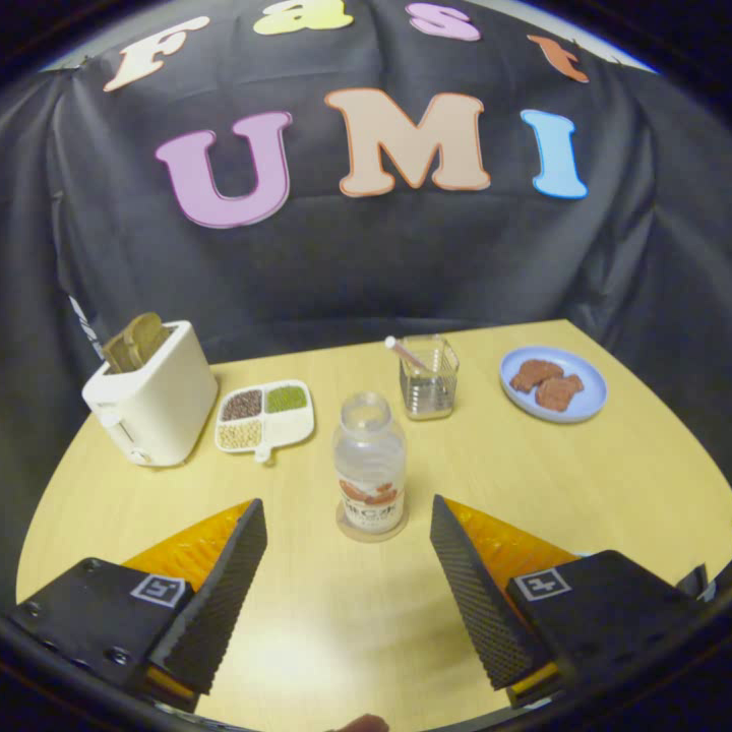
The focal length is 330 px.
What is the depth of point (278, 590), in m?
0.274
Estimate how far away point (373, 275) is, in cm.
71.5
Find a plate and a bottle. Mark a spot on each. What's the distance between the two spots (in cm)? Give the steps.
Plate: pixel (585, 406), depth ≈ 44.8 cm
Bottle: pixel (369, 466), depth ≈ 25.1 cm
Gap across the image ≈ 36.3 cm
Depth gap = 44.8 - 25.1 = 19.7 cm
Straight-line distance = √(gap across the image² + depth gap²) = √(36.3² + 19.7²) = 41.3 cm
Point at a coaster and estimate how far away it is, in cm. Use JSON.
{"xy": [372, 538], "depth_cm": 32.4}
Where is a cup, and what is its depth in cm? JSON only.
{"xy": [429, 378], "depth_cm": 44.7}
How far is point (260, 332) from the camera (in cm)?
79.9
